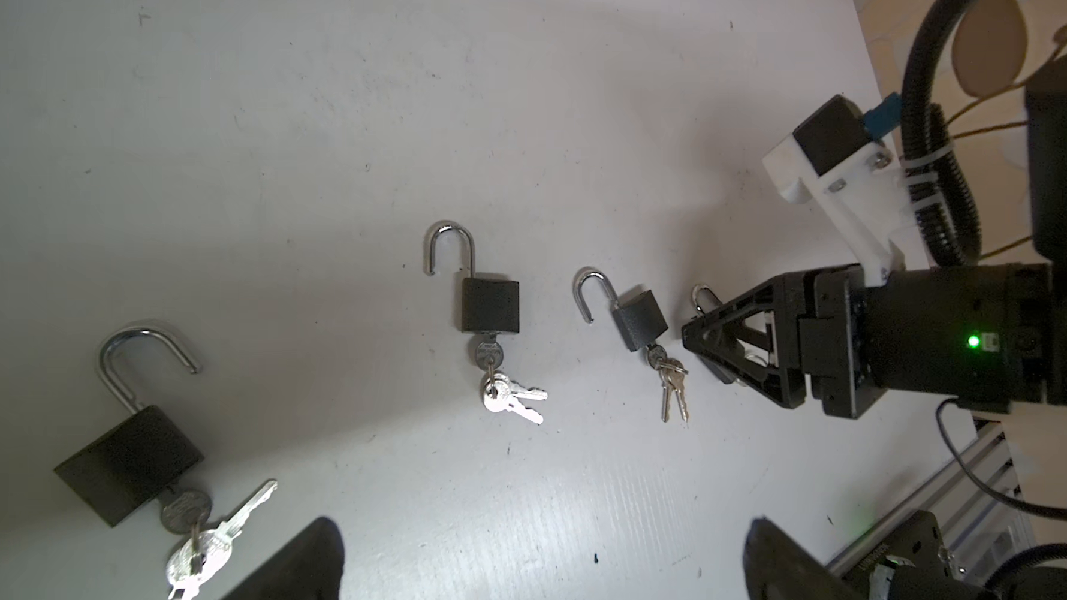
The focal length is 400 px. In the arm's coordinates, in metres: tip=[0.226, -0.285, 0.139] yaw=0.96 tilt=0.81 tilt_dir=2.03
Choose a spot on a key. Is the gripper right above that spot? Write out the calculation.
Key: pixel (185, 510)
Going straight down, the gripper lands at: (429, 473)
Offset right in the picture ≈ -0.097 m
Offset up in the picture ≈ -0.007 m
Picture right, in the arm's axes = (cos(yaw), sin(yaw)) = (cos(0.96), sin(0.96)) = (0.574, 0.819)
Picture up, in the arm's axes = (-sin(yaw), cos(yaw)) = (-0.819, 0.574)
Move = offset right · picture right + offset up · picture up = -0.097 · (0.574, 0.819) + (-0.007) · (-0.819, 0.574) = (-0.050, -0.083) m
Target = tip + move = (0.226, -0.285) + (-0.050, -0.083) = (0.176, -0.368) m
Distance to move = √((-0.050)² + (-0.083)²) = 0.097 m
Lined up (within 0.02 m)? 0.097 ≥ 0.02, so no
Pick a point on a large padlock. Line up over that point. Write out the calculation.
Large padlock: pixel (127, 453)
Going straight down, the gripper lands at: (429, 473)
Offset right in the picture ≈ -0.115 m
Offset up in the picture ≈ 0.016 m
Picture right, in the arm's axes = (cos(yaw), sin(yaw)) = (cos(0.96), sin(0.96)) = (0.574, 0.819)
Picture up, in the arm's axes = (-sin(yaw), cos(yaw)) = (-0.819, 0.574)
Move = offset right · picture right + offset up · picture up = -0.115 · (0.574, 0.819) + 0.016 · (-0.819, 0.574) = (-0.079, -0.085) m
Target = tip + move = (0.226, -0.285) + (-0.079, -0.085) = (0.147, -0.370) m
Distance to move = √((-0.079)² + (-0.085)²) = 0.116 m
Lined up to begin with (within 0.02 m)? 0.116 ≥ 0.02, so no
